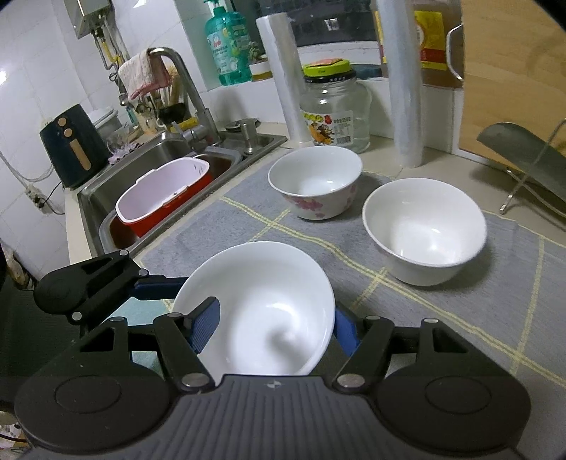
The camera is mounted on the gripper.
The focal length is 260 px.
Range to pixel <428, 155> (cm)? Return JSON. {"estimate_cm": 34.0}
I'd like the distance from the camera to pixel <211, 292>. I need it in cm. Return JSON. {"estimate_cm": 17.2}
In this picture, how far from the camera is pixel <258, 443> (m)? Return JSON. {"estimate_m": 0.036}
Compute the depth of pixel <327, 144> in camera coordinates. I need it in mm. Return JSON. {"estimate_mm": 378}
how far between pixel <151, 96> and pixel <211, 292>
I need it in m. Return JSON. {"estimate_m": 0.961}
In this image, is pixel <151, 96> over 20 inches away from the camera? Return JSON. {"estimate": true}
